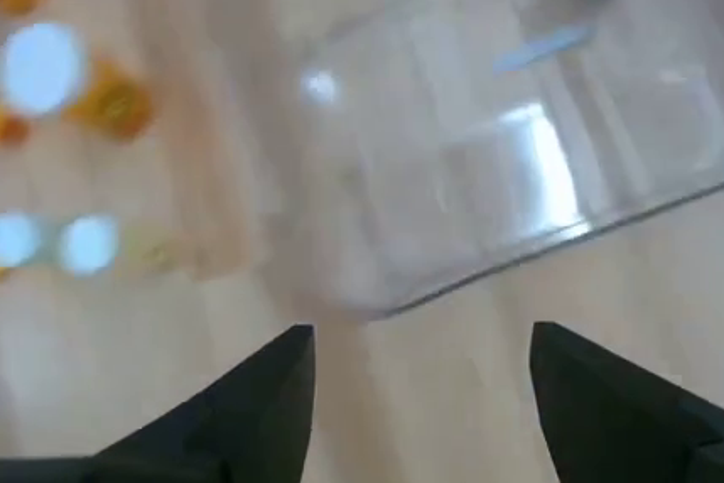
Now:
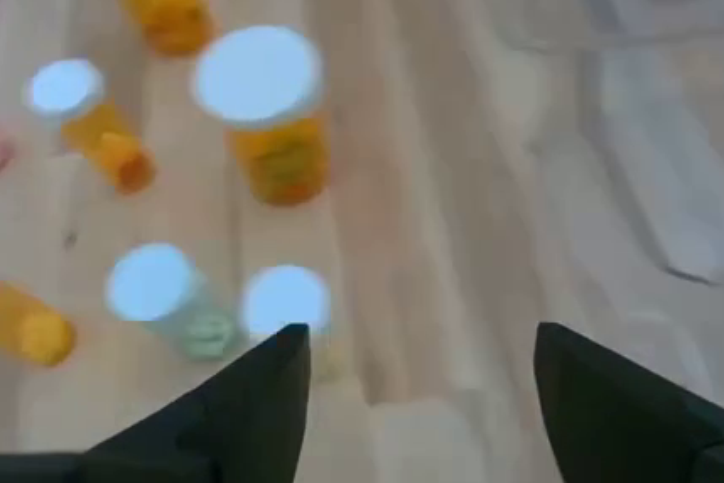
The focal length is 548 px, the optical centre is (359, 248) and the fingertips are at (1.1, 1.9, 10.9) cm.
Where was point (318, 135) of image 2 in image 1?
[128, 85]
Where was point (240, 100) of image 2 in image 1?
[36, 96]
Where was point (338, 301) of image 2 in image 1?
[173, 212]
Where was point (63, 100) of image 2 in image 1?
out of view
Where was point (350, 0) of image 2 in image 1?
out of view
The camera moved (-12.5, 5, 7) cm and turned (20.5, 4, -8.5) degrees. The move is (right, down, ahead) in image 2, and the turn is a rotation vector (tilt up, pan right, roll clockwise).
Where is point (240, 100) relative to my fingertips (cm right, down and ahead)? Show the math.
Same point in image 1: (36, 96)
Lens distortion: small
Corrected for the turn = (36, 96) rotated by (-20.5, -4, 8.5) degrees = (11, 245)
Parallax in x = 11 − 240 = -229 px
Pixels from centre = 11 − 359 = -348 px
Depth = (focal length × move right − pixels from centre × move ahead) ÷ parallax = (548 × (-12.5) − (-348) × 7) ÷ (-229) = (-6850 − (-2436)) ÷ (-229) = -4414 ÷ (-229) = 19.3 cm
Right of the camera = (x − centre x) × depth ÷ focal length = (240 − 359) × 19.3 ÷ 548 = -4.2 cm
Down from the camera = (y − centre y) × depth ÷ focal length = (100 − 248) × 19.3 ÷ 548 = -5.2 cm
Offset = (right, down, depth) − fingertips = (-4.2, -5.2, 19.3) − (1.1, 1.9, 10.9) = (-5.3, -7.1, 8.4) cm
Between the fingers? no
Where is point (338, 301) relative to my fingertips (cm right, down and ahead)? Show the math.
Same point in image 1: (173, 212)
Lens distortion: small
Corrected for the turn = (173, 212) rotated by (-20.5, -4, 8.5) degrees = (115, 381)
Parallax in x = 115 − 338 = -223 px
Pixels from centre = 115 − 359 = -244 px
Depth = (focal length × move right − pixels from centre × move ahead) ÷ parallax = (548 × (-12.5) − (-244) × 7) ÷ (-223) = (-6850 − (-1708)) ÷ (-223) = -5142 ÷ (-223) = 23.1 cm
Right of the camera = (x − centre x) × depth ÷ focal length = (338 − 359) × 23.1 ÷ 548 = -0.9 cm
Down from the camera = (y − centre y) × depth ÷ focal length = (301 − 248) × 23.1 ÷ 548 = 2.2 cm
Offset = (right, down, depth) − fingertips = (-0.9, 2.2, 23.1) − (1.1, 1.9, 10.9) = (-2.0, 0.3, 12.2) cm
Between the fingers? no
